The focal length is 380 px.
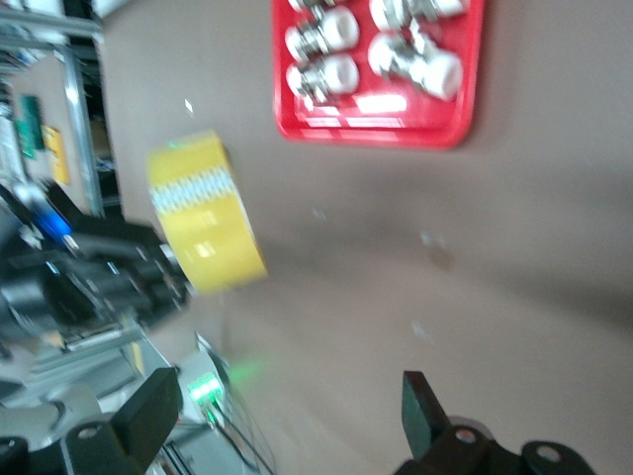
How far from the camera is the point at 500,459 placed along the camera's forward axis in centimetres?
10.1

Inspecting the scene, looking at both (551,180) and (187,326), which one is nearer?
(551,180)

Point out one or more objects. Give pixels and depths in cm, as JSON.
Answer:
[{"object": "tape", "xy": [202, 213], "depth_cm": 27.3}]

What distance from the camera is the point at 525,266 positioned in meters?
0.400

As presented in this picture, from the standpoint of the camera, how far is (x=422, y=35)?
0.395 m

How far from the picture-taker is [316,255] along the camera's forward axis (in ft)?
2.142

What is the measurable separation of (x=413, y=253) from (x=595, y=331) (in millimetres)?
210

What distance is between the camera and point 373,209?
539 millimetres

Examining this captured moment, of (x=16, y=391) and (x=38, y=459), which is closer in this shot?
(x=38, y=459)

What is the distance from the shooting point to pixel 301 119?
1.995 feet

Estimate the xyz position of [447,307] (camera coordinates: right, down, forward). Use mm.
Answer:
(161, 86, 480)

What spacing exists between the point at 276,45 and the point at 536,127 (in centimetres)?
40.0

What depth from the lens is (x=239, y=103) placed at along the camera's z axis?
29.05 inches

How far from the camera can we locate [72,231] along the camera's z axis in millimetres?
317

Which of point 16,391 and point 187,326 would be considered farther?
point 187,326

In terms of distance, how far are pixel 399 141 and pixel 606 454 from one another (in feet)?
1.277

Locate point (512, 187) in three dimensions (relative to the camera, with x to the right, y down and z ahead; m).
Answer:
(0.200, -0.053, 0.393)

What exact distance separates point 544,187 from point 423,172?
13.7 cm
